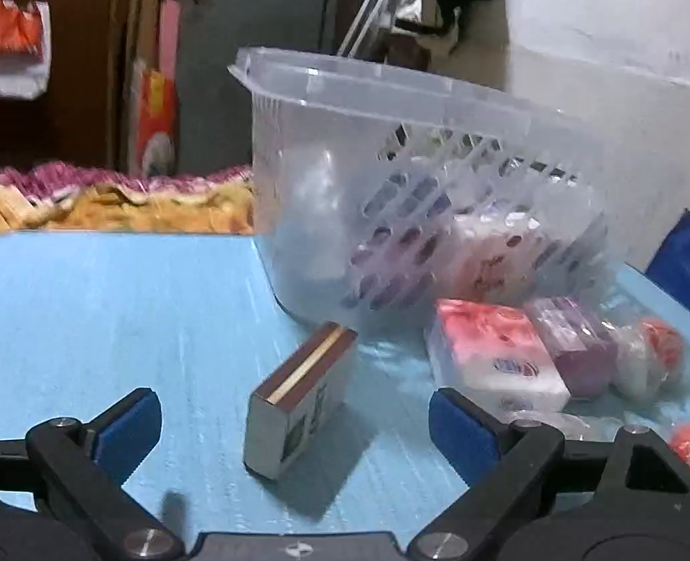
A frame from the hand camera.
- How far does the spot at pixel (170, 29) lie from the point of view of this shot? Answer in a sentence.
- The depth of the spot at pixel (170, 29) is 87.3 inches.
- How far is the small box at (304, 400) from me, looking through this camera? Answer in a sentence.
- From where the picture was taken, the small box at (304, 400) is about 6.4 inches away.
- Please tell me whether the blue table at (94, 330) or the spot at pixel (599, 85) is farther from the camera. Answer in a sentence.
- From the camera's viewpoint, the farther of the blue table at (94, 330) and the spot at pixel (599, 85) is the spot at pixel (599, 85).
- Find the depth of the spot at pixel (210, 36). Answer in a sentence.
- The camera depth at the spot at pixel (210, 36) is 89.8 inches.
- what depth is the spot at pixel (423, 310) at
Answer in a sentence.
- The camera is separated from the spot at pixel (423, 310) by 10.8 inches.
- Camera distance of the spot at pixel (646, 130)? Answer in a sentence.
- The range from the camera to the spot at pixel (646, 130) is 31.6 inches.
